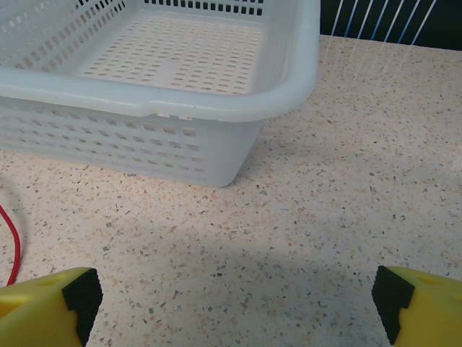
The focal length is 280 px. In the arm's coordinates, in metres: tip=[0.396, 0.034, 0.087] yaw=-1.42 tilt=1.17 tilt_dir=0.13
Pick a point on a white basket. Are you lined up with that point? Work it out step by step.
White basket: at (159, 88)
Where the gripper would land if lowered straight down: (229, 334)
Error right in the picture ≈ -0.031 m
Error up in the picture ≈ 0.065 m
Picture right, in the arm's axes = (cos(yaw), sin(yaw)) = (cos(-1.42), sin(-1.42)) = (0.150, -0.989)
Picture up, in the arm's axes = (-sin(yaw), cos(yaw)) = (0.989, 0.150)
Move = error right * picture right + error up * picture up = -0.031 * (0.150, -0.989) + 0.065 * (0.989, 0.150) = (0.060, 0.040) m
New position = tip + move = (0.396, 0.034) + (0.060, 0.040) = (0.456, 0.074) m
Length of the move = sqrt(0.060^2 + 0.040^2) = 0.072 m
Lined up (within 0.02 m)? 0.072 >= 0.02, so no
